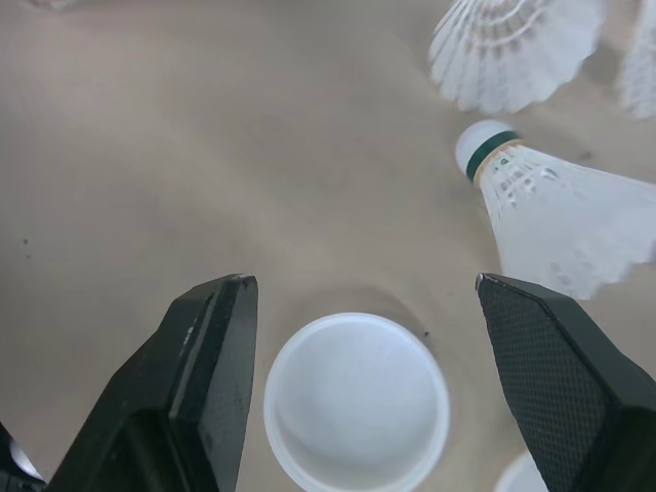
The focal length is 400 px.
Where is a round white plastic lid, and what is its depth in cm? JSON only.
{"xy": [358, 401], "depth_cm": 15.7}
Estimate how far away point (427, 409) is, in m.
0.153
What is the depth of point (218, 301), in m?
0.076
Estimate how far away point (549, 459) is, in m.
0.071
